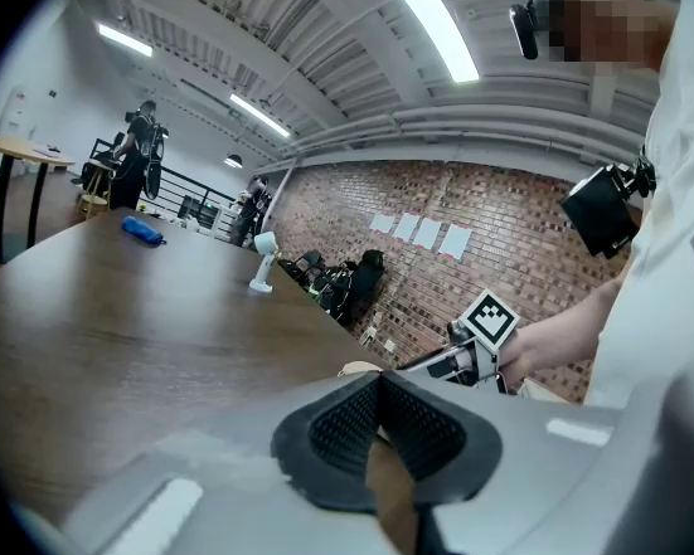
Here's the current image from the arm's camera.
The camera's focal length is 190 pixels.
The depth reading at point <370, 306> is 6.2 feet.
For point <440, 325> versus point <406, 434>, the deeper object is point <440, 325>.
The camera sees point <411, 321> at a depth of 5.1 feet.
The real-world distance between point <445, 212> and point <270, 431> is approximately 6.2 feet.
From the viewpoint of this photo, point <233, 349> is 1.0 feet away.
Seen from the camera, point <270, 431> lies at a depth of 0.2 feet.
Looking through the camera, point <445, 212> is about 5.1 feet away.
